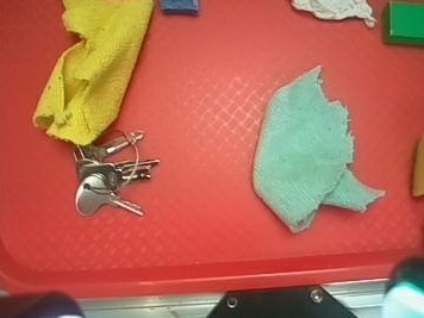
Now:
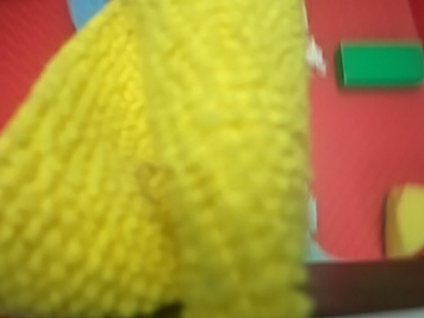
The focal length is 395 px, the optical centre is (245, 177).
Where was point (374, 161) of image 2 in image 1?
[410, 109]
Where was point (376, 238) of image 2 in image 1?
[406, 179]
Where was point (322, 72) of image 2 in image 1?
[370, 23]
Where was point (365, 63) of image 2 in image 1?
[410, 20]
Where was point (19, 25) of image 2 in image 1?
out of view
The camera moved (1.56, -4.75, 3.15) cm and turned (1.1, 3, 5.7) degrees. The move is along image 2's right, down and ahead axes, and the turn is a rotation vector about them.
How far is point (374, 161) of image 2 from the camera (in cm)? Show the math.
Match in image 1: (410, 109)
Lens distortion: small
Corrected for the turn = (410, 109) rotated by (-1.1, -3, -5.7) degrees = (379, 103)
Disparity in y = 103 - 161 = -58 px
Pixels from centre = 103 - 177 = -74 px
Depth = (focal length * move down - pixels from centre * move ahead) / disparity = (395 * (-4.75) - (-74) * 3.15) / (-58) = (-1876.25 - (-233.1)) / (-58) = -1643.15 / (-58) = 28.3 cm
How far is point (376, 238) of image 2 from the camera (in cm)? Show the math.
Match in image 1: (406, 179)
Lens distortion: small
Corrected for the turn = (406, 179) rotated by (-1.1, -3, -5.7) degrees = (382, 172)
Disparity in y = 172 - 238 = -66 px
Pixels from centre = 172 - 177 = -5 px
Depth = (focal length * move down - pixels from centre * move ahead) / disparity = (395 * (-4.75) - (-5) * 3.15) / (-66) = (-1876.25 - (-15.75)) / (-66) = -1860.5 / (-66) = 28.2 cm
